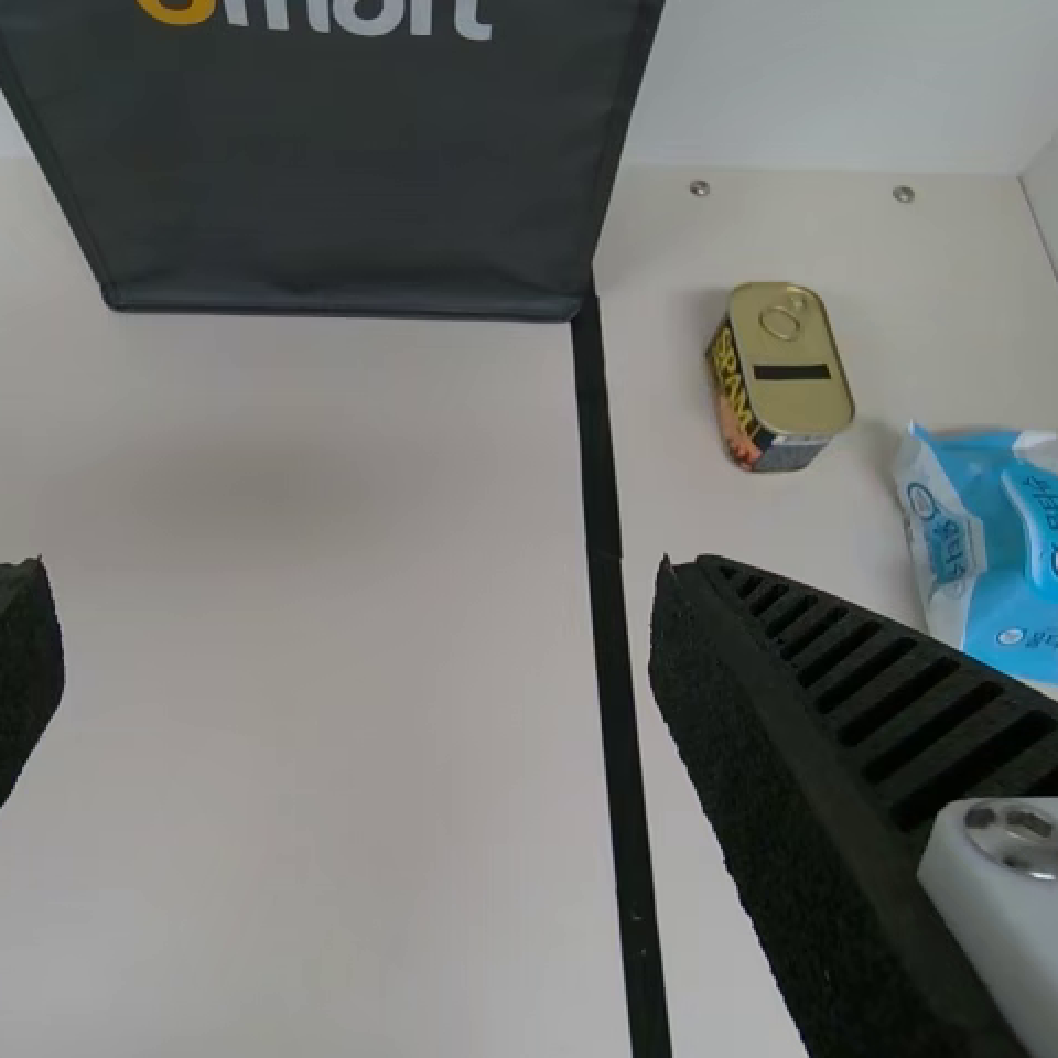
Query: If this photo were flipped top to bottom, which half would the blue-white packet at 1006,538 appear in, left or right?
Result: Right
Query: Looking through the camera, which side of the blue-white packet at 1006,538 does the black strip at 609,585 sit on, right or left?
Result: Left
